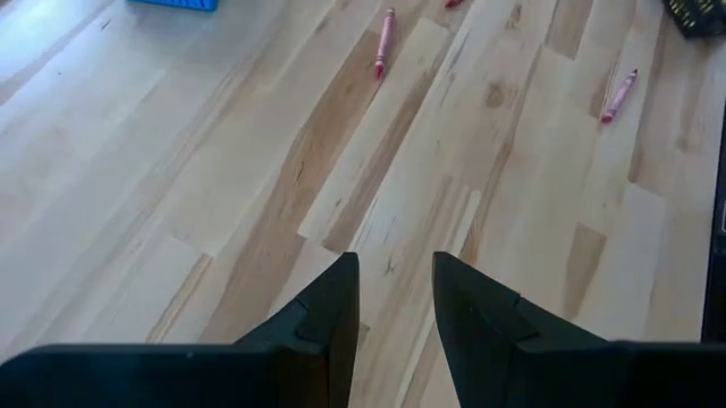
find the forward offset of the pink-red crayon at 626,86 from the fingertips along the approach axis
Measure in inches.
13.3 in
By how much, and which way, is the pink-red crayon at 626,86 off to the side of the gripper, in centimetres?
Right by 28.4 cm
